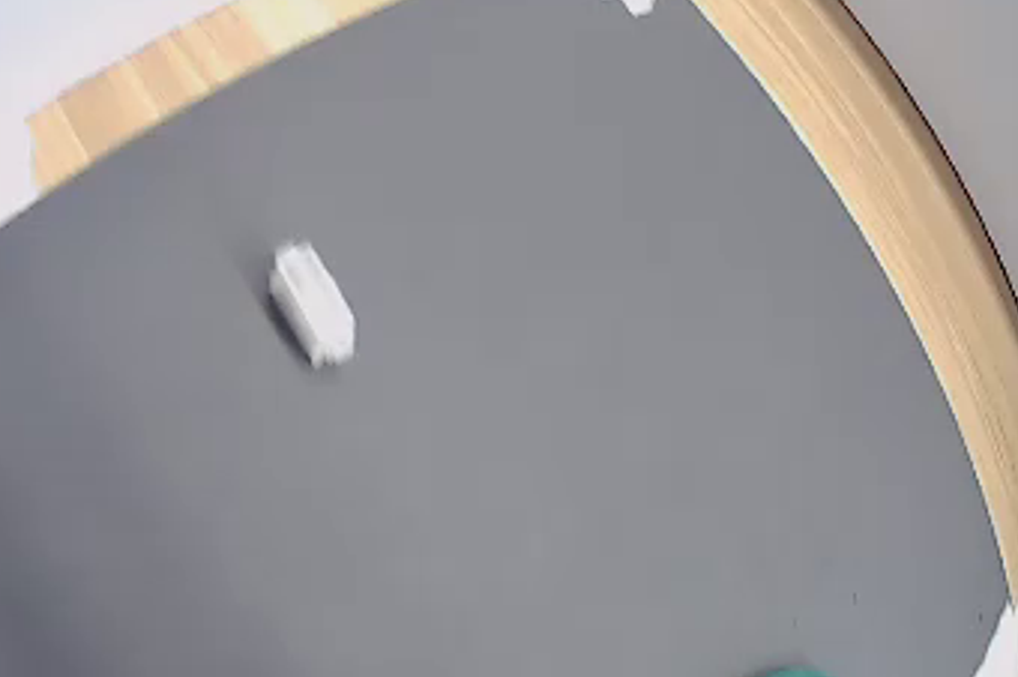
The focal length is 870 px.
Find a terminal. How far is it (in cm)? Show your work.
Pixel: (312, 307)
Edges: (279, 247), (343, 362)
Apparent size = √((343 - 279)² + (362 - 247)²) = 132 px
Physical size ≈ 3.3 cm
Depth = focal length × physical size / apparent size = 870 × 3.3 / 132 = 21.8 cm
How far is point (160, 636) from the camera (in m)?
0.205
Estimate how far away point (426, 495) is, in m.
0.225
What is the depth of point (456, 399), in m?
0.233
